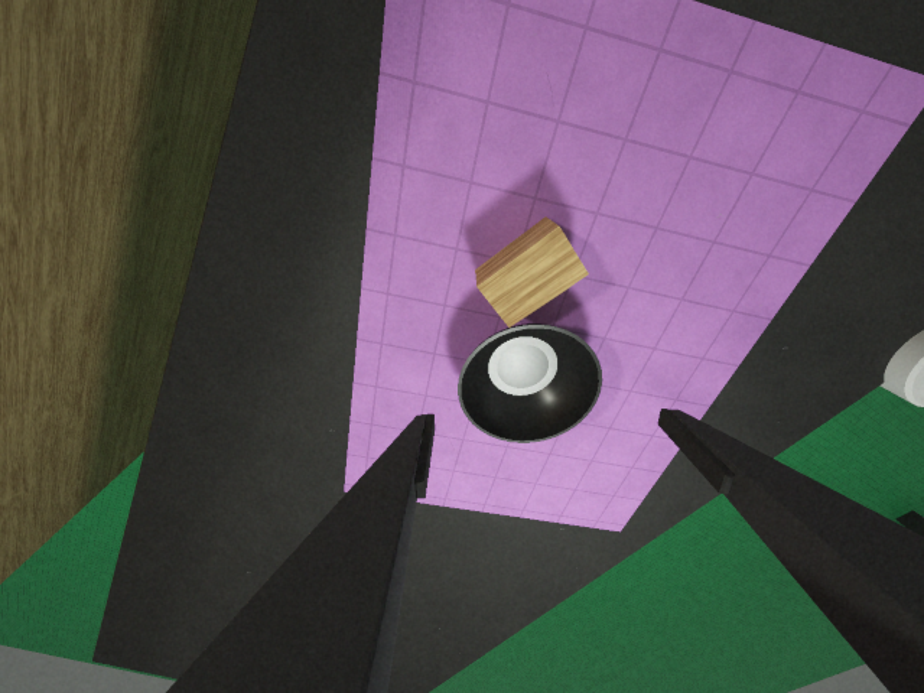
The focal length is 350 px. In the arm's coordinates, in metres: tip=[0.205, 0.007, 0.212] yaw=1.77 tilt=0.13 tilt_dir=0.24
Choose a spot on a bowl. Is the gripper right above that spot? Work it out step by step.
Bowl: pixel (529, 383)
Where the gripper would land: (500, 278)
Offset right in the image ≈ 0.033 m
Offset up in the image ≈ -0.118 m
Image right, in the arm's axes = (cos(yaw), sin(yaw)) = (cos(1.77), sin(1.77)) = (-0.198, 0.980)
Image up, in the arm's axes = (-sin(yaw), cos(yaw)) = (-0.980, -0.198)
Move = offset right · image right + offset up · image up = 0.033 · (-0.198, 0.980) + (-0.118) · (-0.980, -0.198) = (0.109, 0.056) m
Goal = tip + move = (0.205, 0.007) + (0.109, 0.056) = (0.314, 0.063) m
Length of the move = √(0.109² + 0.056²) = 0.123 m
Lined up (within 0.02 m)? 0.123 ≥ 0.02, so no
